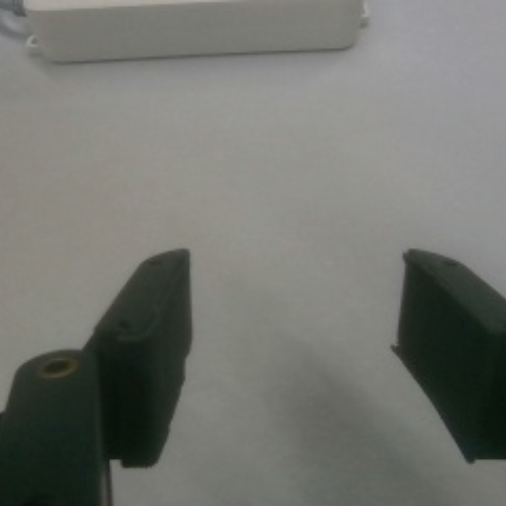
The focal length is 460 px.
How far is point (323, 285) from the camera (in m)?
0.155
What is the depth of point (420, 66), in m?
0.229
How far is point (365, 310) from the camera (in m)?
0.149
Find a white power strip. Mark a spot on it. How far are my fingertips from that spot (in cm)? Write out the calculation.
Where the fingertips would meet: pixel (292, 279), depth ≈ 11.2 cm
White power strip: pixel (87, 30), depth ≈ 22.3 cm
Forward = object depth - fingertip depth = 22.3 - 11.2 = 11.1 cm
Right of the fingertips ≈ -9.2 cm
Down from the fingertips ≈ -11.6 cm
Total distance = sqrt(forward^2 + right^2 + down^2) = sqrt(11.1^2 + (-9.2)^2 + (-11.6)^2) = 18.5 cm
